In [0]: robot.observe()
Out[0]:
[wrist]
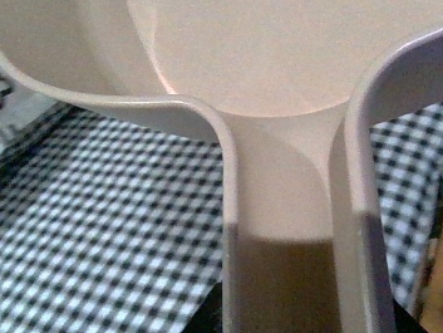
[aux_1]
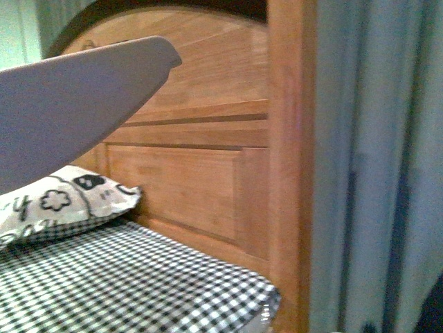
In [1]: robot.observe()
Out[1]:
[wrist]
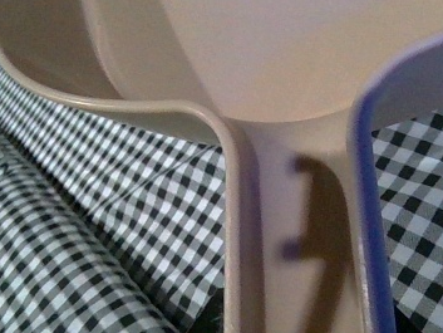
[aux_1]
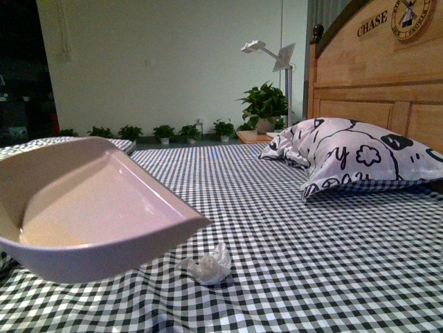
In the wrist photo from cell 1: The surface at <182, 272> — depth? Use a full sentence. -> The surface at <182, 272> lies at roughly 0.412 metres from the camera.
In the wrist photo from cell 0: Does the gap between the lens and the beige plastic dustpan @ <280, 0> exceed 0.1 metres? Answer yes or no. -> Yes
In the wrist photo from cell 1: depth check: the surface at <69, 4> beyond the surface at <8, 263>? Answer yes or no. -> No
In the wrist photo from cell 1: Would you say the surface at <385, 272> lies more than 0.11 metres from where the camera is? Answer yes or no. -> No
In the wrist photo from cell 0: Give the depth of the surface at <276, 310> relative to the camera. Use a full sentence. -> From the lens, the surface at <276, 310> is about 0.093 metres away.
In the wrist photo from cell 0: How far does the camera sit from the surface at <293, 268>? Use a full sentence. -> The camera is separated from the surface at <293, 268> by 0.099 metres.
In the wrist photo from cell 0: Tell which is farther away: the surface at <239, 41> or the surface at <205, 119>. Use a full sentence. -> Of the surface at <239, 41> and the surface at <205, 119>, the one with the larger depth is the surface at <239, 41>.
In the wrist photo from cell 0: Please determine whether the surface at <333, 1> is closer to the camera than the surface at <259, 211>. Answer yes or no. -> No
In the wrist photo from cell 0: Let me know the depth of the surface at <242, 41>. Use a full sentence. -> The range from the camera to the surface at <242, 41> is 0.199 metres.
